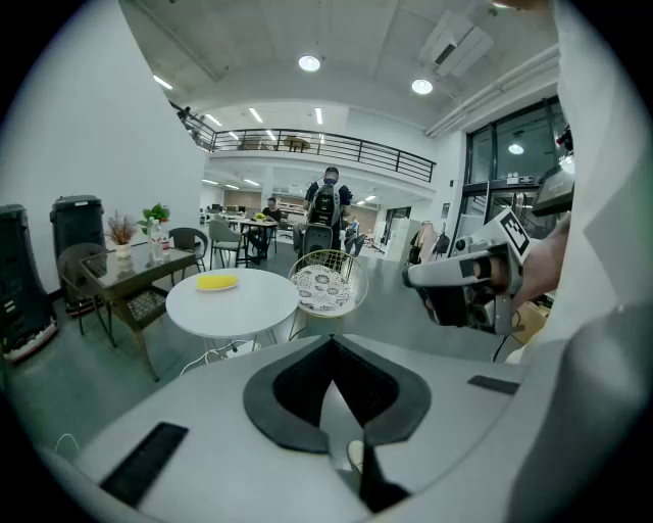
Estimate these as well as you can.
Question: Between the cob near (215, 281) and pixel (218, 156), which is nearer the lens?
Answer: cob near (215, 281)

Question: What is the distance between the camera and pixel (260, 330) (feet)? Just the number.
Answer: 1.2

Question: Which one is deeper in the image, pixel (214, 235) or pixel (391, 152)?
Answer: pixel (391, 152)

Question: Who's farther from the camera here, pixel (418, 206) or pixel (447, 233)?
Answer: pixel (418, 206)

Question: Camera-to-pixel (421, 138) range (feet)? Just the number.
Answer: 12.8

